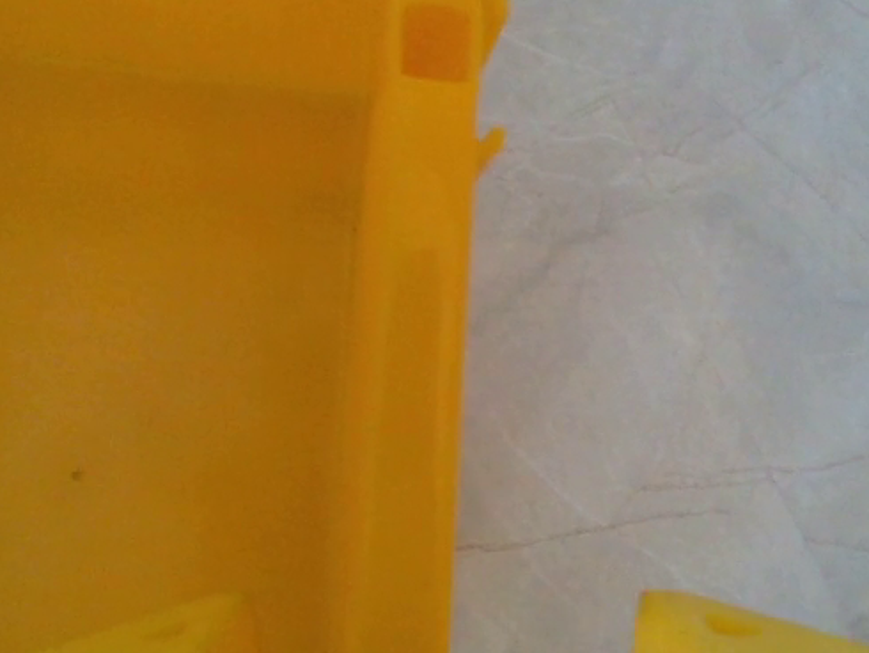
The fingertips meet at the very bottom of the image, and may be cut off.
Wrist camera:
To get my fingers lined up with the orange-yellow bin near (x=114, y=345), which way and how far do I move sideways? left by 63 mm
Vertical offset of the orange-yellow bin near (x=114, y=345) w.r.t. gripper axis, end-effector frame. up by 18 mm
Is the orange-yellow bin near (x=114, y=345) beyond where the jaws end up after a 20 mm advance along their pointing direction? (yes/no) yes
